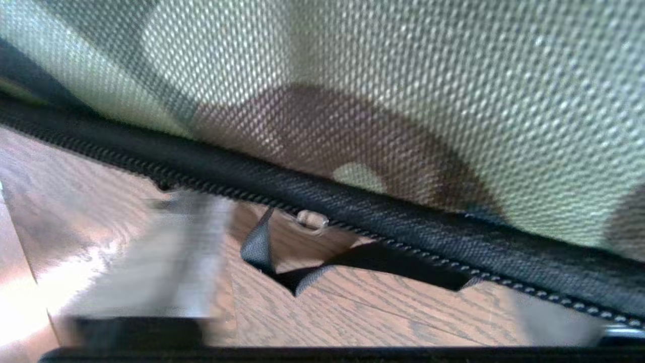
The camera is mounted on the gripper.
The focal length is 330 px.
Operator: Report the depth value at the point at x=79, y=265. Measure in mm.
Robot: Around 468 millimeters.
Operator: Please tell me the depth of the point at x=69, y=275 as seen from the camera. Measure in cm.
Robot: About 49.6 centimeters.
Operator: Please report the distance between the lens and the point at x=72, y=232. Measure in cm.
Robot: The depth is 44.5 centimeters.
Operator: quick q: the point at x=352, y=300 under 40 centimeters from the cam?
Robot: yes
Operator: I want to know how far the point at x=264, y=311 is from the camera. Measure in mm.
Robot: The point at x=264, y=311 sits about 321 millimeters away.
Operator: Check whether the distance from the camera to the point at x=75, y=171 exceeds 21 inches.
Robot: no
